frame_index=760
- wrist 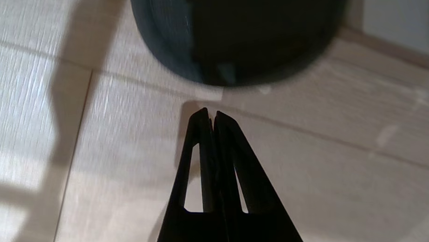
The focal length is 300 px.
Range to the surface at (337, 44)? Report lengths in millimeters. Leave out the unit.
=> 192
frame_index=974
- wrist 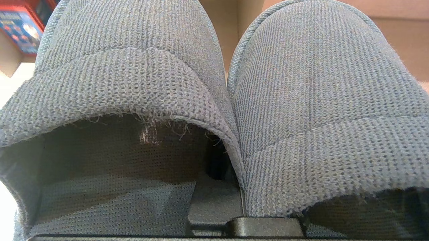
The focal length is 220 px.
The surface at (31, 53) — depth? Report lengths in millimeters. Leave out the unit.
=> 738
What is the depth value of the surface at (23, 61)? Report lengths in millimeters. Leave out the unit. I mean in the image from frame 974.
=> 728
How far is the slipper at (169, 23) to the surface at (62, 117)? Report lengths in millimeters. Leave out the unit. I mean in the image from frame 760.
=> 89
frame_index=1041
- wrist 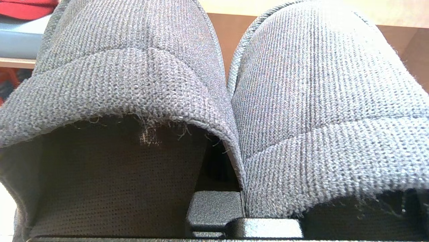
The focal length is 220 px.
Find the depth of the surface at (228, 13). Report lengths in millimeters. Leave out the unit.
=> 597
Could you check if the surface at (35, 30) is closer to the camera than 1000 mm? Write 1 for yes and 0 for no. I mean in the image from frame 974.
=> 1
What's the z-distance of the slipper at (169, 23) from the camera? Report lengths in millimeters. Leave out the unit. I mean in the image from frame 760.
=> 174
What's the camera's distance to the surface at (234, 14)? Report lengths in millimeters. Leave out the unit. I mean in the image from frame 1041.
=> 600
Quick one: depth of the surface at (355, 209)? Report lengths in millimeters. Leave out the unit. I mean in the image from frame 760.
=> 219
